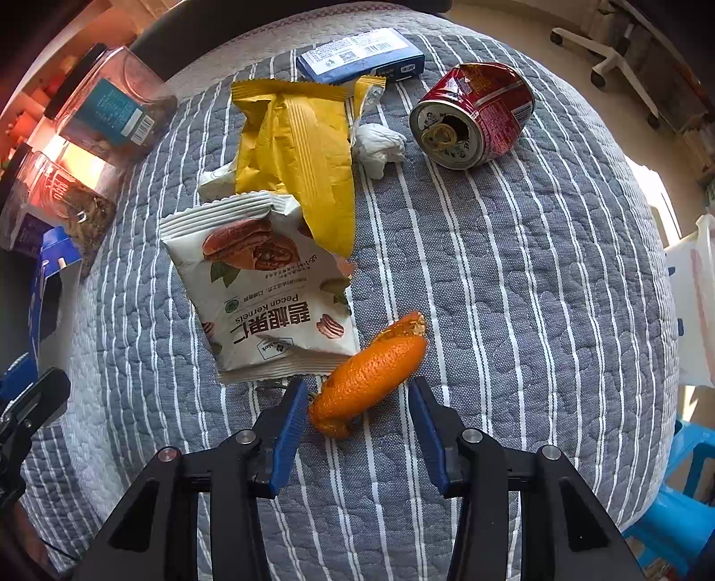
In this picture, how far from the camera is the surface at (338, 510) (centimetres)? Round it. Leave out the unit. 13
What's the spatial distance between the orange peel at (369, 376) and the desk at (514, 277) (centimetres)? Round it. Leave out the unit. 10
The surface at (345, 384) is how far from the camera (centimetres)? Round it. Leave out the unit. 11
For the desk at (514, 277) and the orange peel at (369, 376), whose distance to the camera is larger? desk
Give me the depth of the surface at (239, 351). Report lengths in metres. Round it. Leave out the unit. 0.12
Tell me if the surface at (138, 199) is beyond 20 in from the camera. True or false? false
